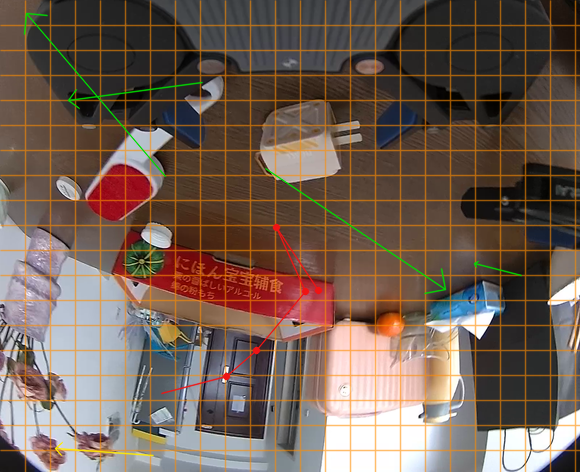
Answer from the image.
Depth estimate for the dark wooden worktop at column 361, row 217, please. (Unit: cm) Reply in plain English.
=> Roughly 26.0cm from the viewpoint.
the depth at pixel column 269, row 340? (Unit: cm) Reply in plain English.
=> 441.9cm.
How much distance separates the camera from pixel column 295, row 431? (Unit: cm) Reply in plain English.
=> Somewhere near 267.5cm.
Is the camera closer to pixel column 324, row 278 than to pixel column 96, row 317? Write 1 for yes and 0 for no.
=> 1
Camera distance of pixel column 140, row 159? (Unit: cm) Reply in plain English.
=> Around 19.1cm.
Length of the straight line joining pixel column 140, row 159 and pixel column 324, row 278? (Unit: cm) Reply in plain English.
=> I'd say 30.4cm.
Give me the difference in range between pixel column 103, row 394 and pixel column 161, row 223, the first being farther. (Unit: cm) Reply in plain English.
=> It's 88.3cm deeper.
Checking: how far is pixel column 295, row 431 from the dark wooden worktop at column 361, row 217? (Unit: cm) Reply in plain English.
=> They're about 378.6cm apart.
